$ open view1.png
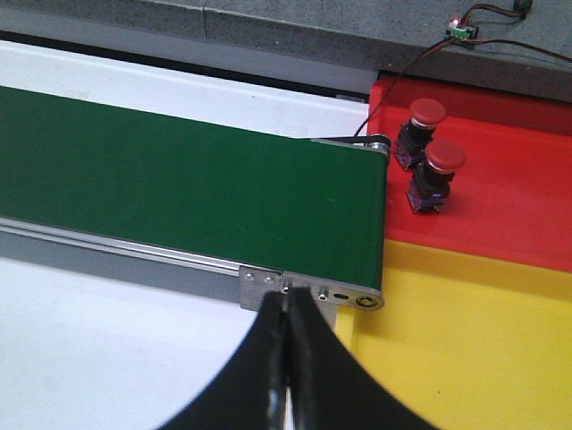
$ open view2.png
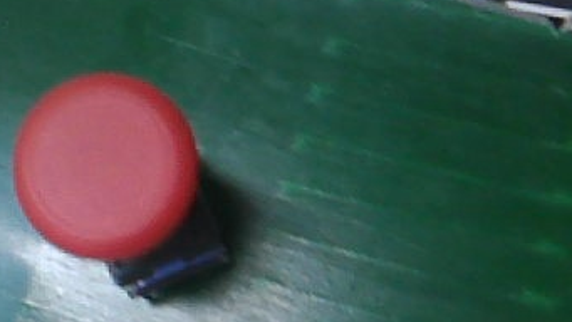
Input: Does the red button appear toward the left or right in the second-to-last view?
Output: right
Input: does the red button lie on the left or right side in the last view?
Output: left
